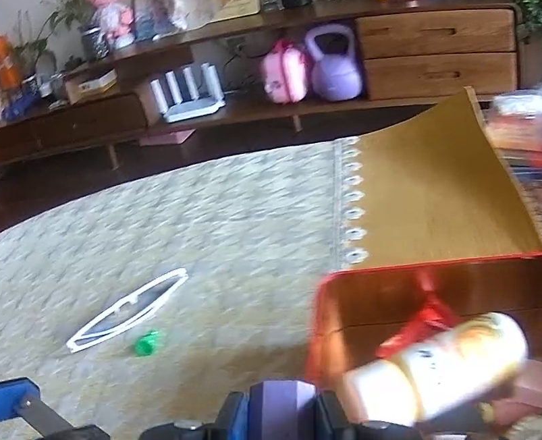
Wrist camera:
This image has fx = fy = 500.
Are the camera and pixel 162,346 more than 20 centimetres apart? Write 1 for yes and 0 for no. 1
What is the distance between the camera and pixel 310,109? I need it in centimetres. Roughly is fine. That's 174 centimetres.
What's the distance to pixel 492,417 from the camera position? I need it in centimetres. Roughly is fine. Depth: 26 centimetres.
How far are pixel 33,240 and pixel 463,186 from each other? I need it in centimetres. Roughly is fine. It comes to 55 centimetres.
